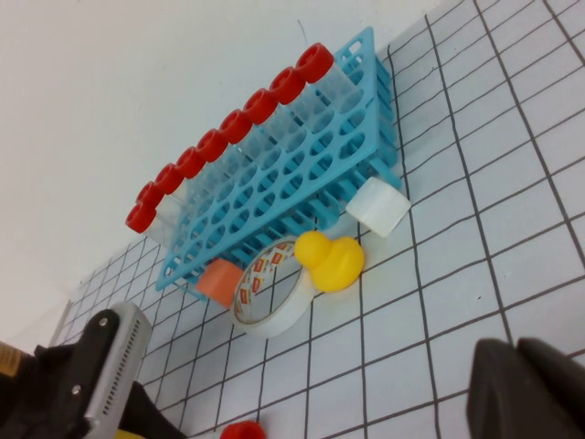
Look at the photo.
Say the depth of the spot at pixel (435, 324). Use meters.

Looking through the camera, the spot at pixel (435, 324) is about 0.327 m away.

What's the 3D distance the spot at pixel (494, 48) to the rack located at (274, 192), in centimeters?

The spot at pixel (494, 48) and the rack located at (274, 192) are 20.8 cm apart.

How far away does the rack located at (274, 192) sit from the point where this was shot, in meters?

The z-distance from the camera to the rack located at (274, 192) is 0.447 m.

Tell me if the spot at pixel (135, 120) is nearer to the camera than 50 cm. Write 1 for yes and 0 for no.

0

